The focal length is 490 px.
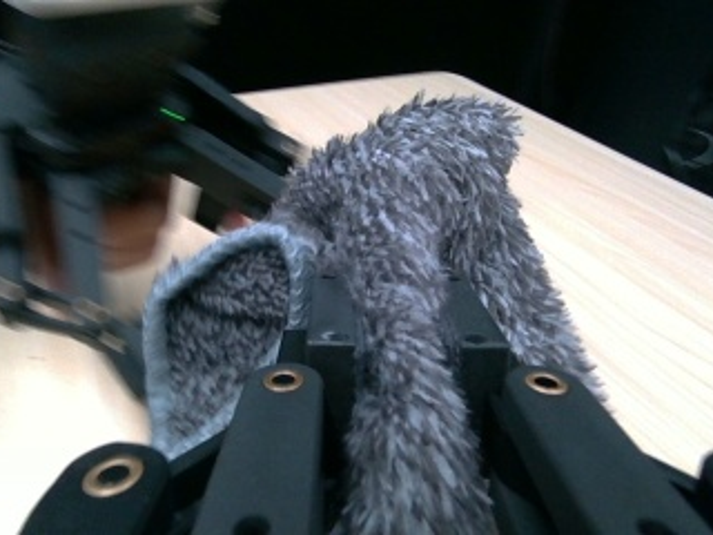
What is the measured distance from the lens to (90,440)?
0.21 metres

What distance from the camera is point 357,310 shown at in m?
0.08

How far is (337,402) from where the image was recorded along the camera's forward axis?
73 millimetres

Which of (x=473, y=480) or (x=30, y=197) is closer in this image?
(x=473, y=480)

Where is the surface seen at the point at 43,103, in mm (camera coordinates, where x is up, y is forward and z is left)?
(51, 146, 97)

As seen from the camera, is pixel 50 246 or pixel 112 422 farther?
pixel 112 422

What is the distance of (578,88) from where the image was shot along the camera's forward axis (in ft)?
4.73

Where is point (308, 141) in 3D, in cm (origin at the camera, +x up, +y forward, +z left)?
(12.5, 48.1, 4.8)

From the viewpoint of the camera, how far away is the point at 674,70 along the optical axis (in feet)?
4.51

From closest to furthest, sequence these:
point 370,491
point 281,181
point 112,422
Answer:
point 370,491
point 281,181
point 112,422

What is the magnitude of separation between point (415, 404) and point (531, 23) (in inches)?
60.13

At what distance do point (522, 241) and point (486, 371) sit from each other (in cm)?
3.9

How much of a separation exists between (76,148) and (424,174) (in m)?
0.12

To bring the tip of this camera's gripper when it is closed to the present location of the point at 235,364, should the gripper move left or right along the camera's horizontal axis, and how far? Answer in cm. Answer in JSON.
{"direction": "left", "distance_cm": 2.9}

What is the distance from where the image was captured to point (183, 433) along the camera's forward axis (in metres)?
0.09

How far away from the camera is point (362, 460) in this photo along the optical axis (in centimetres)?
7.0

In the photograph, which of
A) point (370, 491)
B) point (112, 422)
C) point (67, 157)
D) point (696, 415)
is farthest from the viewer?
point (696, 415)

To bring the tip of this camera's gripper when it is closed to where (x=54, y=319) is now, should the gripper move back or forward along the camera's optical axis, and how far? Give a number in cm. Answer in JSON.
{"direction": "forward", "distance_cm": 1.9}

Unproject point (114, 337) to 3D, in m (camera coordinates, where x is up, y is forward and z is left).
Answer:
(-0.020, 0.133, 0.068)

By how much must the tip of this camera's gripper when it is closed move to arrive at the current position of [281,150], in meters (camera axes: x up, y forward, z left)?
(0.051, 0.072, 0.033)

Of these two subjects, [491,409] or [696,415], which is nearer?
[491,409]

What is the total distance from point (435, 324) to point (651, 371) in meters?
0.27

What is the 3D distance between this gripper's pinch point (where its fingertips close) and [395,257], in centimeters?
2.9

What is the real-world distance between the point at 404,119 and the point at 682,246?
0.39 m

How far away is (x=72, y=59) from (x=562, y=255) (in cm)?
34.1

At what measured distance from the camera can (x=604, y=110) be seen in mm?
1468

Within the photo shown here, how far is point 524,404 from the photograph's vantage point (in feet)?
0.21
